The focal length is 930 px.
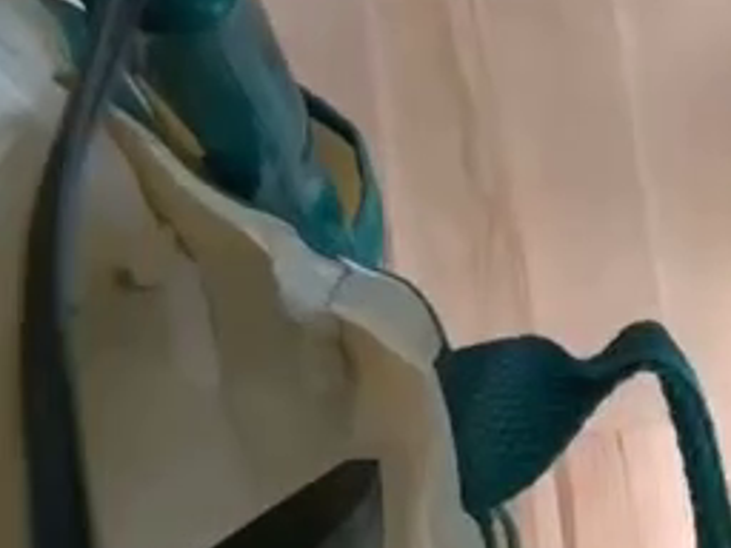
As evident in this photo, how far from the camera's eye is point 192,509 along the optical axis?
281mm

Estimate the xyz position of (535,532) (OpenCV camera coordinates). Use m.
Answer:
(0.055, 0.083, 0.289)

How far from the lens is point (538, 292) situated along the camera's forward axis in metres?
0.308

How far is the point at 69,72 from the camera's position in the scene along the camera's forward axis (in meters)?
0.176

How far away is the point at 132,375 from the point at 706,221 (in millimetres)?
199

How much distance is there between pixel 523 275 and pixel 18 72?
0.180 meters

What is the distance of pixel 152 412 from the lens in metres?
0.287

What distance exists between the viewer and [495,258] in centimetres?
31.0

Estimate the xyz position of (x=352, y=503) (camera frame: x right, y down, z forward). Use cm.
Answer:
(-0.1, 2.3, 9.1)

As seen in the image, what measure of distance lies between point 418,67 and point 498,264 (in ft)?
0.241

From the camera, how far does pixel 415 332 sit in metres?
0.143

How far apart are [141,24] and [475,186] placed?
18.6 cm

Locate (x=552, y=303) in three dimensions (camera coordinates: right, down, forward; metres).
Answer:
(0.064, 0.010, 0.308)

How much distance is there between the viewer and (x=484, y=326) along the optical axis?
0.996ft

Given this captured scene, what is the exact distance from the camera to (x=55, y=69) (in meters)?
0.176

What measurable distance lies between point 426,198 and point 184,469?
11.5cm

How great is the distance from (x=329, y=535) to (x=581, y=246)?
0.804 feet

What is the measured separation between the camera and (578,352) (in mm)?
304
